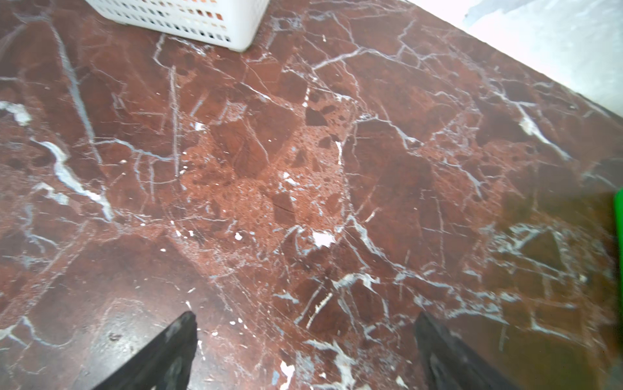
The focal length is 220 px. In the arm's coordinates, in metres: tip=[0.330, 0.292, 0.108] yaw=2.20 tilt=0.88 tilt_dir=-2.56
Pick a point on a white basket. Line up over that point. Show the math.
White basket: at (217, 22)
Where the gripper would land: (294, 310)
Gap right in the image ~ -0.091 m
Gap up in the image ~ 0.281 m
Image right, in the arm's axes = (cos(yaw), sin(yaw)) = (cos(2.20), sin(2.20)) = (-0.589, 0.808)
Image up, in the arm's axes = (-sin(yaw), cos(yaw)) = (-0.808, -0.589)
Move = gap right * image right + gap up * image up = -0.091 * (-0.589, 0.808) + 0.281 * (-0.808, -0.589) = (-0.173, -0.239) m
New position = tip + move = (0.330, 0.292) + (-0.173, -0.239) = (0.157, 0.053) m
Length of the move = sqrt((-0.173)**2 + (-0.239)**2) = 0.295 m
Lined up before moving (within 0.02 m)? 0.295 >= 0.02, so no
